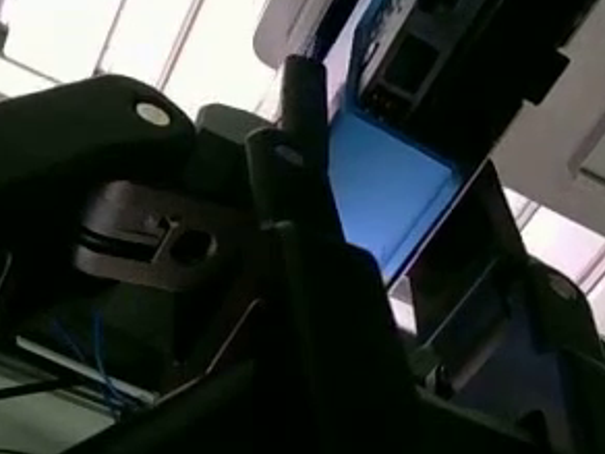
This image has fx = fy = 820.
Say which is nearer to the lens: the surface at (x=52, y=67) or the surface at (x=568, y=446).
the surface at (x=568, y=446)
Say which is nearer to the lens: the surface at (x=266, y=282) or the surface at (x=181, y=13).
the surface at (x=266, y=282)
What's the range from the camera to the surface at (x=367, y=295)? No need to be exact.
9 centimetres
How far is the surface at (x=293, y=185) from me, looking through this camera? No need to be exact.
11 centimetres
